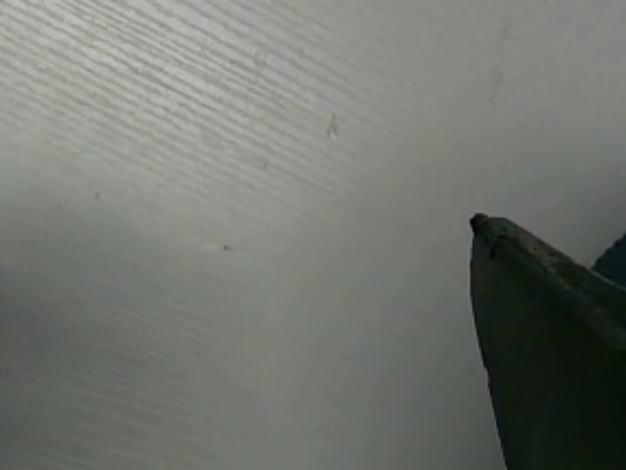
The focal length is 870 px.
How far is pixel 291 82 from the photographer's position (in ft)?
0.887

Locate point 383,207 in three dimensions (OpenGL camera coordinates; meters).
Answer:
(0.023, 0.009, -0.291)

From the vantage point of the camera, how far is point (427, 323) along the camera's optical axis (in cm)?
30.4

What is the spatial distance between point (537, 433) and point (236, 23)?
0.176 meters

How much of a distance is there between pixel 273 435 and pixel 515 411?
16.6cm

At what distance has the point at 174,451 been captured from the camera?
0.888ft

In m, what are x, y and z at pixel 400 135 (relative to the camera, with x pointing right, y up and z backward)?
(0.029, 0.034, -0.289)

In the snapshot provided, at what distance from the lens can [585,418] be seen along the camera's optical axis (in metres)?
0.101

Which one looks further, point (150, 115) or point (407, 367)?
point (407, 367)

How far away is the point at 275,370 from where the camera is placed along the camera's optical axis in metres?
0.282

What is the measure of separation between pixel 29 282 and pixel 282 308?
0.261 feet

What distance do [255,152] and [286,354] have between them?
66 mm

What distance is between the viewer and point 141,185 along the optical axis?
0.836ft

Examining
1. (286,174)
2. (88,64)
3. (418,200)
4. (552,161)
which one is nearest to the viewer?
(88,64)

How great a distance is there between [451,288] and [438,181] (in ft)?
0.124

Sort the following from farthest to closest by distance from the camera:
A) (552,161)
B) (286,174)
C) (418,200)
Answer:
(552,161) > (418,200) > (286,174)

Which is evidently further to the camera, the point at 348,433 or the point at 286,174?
the point at 348,433

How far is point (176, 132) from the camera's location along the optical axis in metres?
0.257

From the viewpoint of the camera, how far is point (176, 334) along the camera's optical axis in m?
0.266

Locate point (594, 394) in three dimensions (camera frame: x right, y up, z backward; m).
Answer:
(0.030, -0.017, -0.098)

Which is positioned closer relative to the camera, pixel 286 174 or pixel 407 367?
pixel 286 174

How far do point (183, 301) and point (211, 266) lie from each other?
14 millimetres

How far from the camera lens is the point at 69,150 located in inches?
9.62
